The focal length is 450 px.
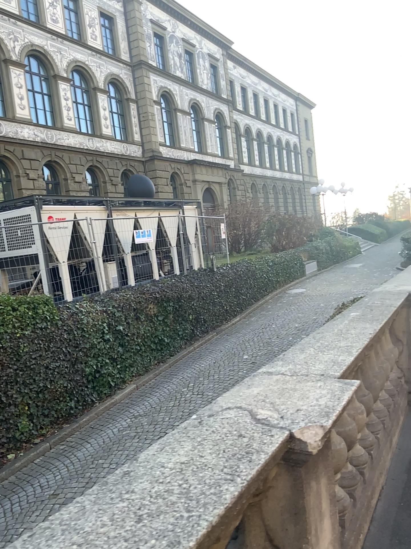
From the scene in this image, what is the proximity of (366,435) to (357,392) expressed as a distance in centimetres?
27

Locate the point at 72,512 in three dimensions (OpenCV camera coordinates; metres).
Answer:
(-0.28, 0.51, 0.95)

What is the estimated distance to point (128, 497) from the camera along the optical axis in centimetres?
97

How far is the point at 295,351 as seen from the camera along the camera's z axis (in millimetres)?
2104

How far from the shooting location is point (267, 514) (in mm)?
1472

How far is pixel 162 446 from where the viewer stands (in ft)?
3.99

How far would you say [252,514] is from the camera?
148 cm

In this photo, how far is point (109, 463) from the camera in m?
1.18

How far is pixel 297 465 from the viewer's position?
4.64 feet

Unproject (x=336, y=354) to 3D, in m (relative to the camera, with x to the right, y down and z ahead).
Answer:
(0.60, 0.39, 2.05)

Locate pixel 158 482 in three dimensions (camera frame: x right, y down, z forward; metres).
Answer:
(-0.10, 0.48, 1.02)

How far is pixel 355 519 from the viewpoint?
2.28 meters

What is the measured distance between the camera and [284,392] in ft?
5.14

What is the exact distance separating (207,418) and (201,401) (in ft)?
0.61
